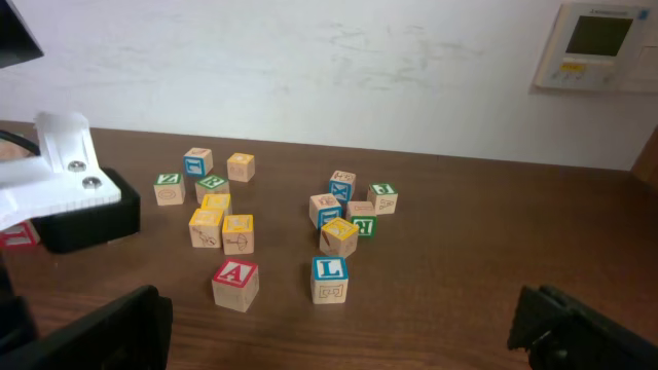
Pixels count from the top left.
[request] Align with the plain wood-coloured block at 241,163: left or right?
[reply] Left for the plain wood-coloured block at 241,163.
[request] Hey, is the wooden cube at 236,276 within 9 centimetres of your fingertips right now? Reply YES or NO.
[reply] NO
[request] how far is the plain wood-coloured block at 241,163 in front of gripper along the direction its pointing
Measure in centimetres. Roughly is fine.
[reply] Close to 38 centimetres.
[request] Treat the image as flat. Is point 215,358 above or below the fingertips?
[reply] Point 215,358 appears below the fingertips in the image.
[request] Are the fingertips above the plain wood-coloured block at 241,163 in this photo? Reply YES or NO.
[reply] NO.
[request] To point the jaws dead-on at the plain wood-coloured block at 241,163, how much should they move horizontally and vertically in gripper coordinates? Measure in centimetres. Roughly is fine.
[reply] Move 12 centimetres to the left and 10 centimetres down.
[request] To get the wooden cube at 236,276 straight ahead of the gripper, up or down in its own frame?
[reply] For pointing at the wooden cube at 236,276, the required vertical shift in the end effector's frame is down.
